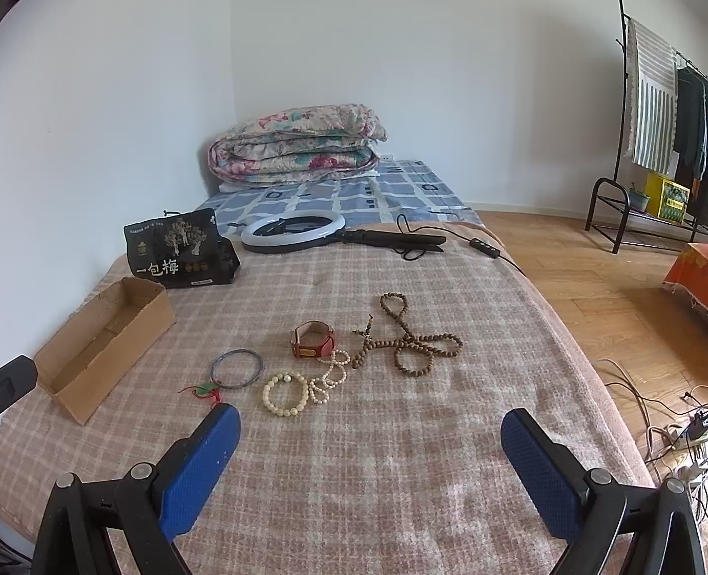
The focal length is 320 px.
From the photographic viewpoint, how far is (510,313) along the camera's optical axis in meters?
0.428

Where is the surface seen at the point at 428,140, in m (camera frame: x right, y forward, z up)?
(0.406, 1.601, 0.834)

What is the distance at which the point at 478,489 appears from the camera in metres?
0.223

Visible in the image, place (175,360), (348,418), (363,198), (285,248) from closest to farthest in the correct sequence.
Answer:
(348,418) < (175,360) < (285,248) < (363,198)

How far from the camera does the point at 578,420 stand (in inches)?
10.29

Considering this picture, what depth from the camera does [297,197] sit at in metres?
1.055

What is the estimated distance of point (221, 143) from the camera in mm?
1130

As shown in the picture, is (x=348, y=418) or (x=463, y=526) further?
(x=348, y=418)

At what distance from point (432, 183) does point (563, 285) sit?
682 millimetres

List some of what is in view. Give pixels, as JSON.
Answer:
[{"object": "bracelet", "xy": [287, 392]}]

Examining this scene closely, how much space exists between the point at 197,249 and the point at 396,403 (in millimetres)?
445

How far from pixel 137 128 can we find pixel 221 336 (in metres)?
0.825

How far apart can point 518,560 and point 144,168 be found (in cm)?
120.8

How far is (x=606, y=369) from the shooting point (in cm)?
69.4

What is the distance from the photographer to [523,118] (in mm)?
1468

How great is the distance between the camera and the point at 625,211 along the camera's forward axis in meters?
1.201

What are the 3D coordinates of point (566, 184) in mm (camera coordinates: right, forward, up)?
(1377, 1645, 712)

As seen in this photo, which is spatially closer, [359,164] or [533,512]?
[533,512]
